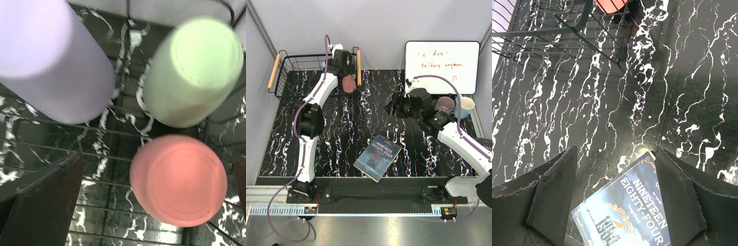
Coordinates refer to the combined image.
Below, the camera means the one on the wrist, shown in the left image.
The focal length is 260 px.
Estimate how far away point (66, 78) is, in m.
0.16
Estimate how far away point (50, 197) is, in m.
0.10
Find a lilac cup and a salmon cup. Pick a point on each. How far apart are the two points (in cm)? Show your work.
Lilac cup: at (29, 44), depth ≈ 14.1 cm
Salmon cup: at (178, 180), depth ≈ 16.1 cm
Difference in the image plane ≈ 11.4 cm
Depth difference = 16.1 - 14.1 = 2.0 cm
Total distance = √(difference in the image plane² + depth difference²) = √(11.4² + 2.0²) = 11.6 cm
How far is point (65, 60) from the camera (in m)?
0.15
